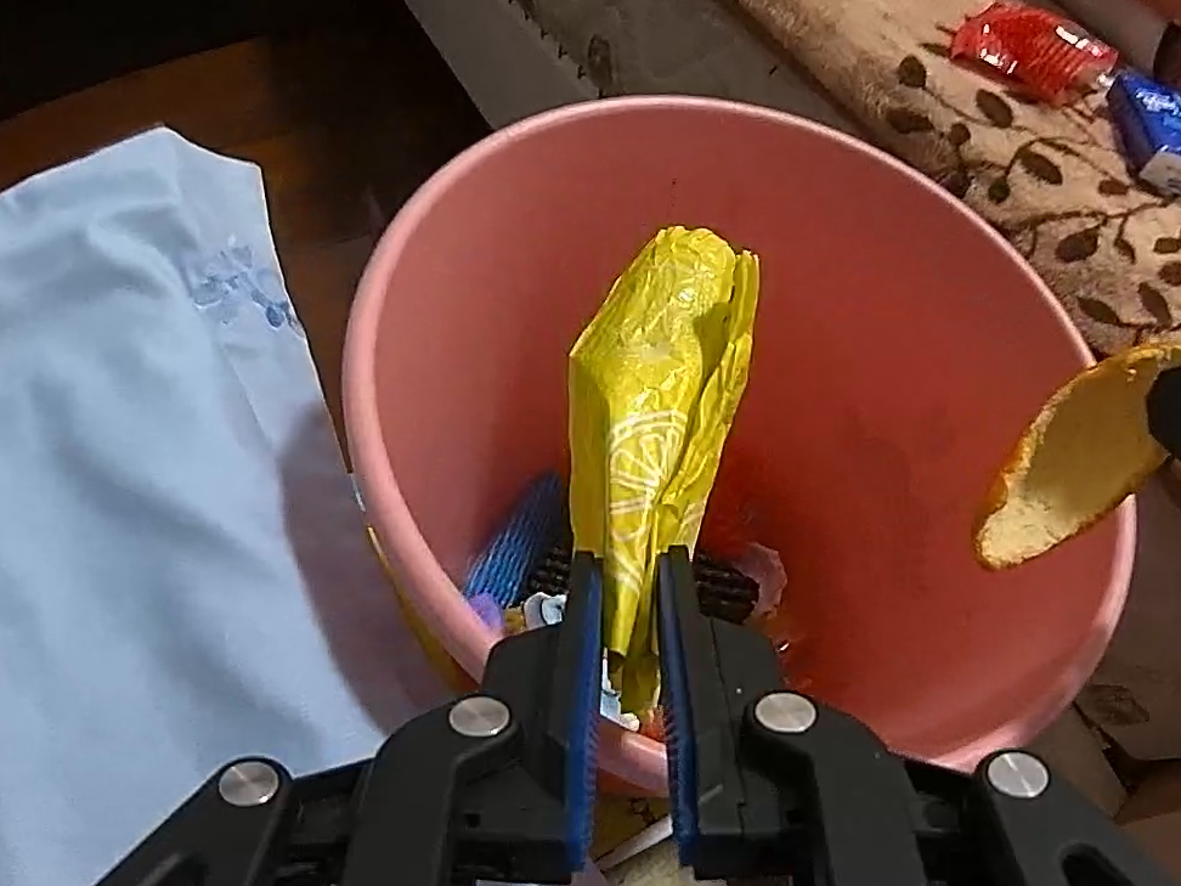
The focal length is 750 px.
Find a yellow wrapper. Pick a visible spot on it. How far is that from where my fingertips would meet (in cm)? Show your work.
Where the fingertips would meet: at (633, 582), depth ≈ 13.1 cm
Yellow wrapper: at (655, 376), depth ≈ 13.5 cm
Ahead = object depth - fingertip depth = 13.5 - 13.1 = 0.4 cm
Right of the fingertips ≈ 0.4 cm
Down from the fingertips ≈ -3.7 cm
Total distance = √(ahead² + right² + down²) = √(0.4² + 0.4² + (-3.7)²) = 3.7 cm
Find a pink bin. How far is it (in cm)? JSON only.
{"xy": [905, 343], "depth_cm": 27.5}
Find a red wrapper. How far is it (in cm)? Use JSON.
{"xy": [1027, 46], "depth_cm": 34.8}
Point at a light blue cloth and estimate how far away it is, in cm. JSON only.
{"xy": [15, 551], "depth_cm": 14.6}
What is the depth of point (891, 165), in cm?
24.9
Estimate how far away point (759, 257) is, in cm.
28.1
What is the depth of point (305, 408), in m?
0.21
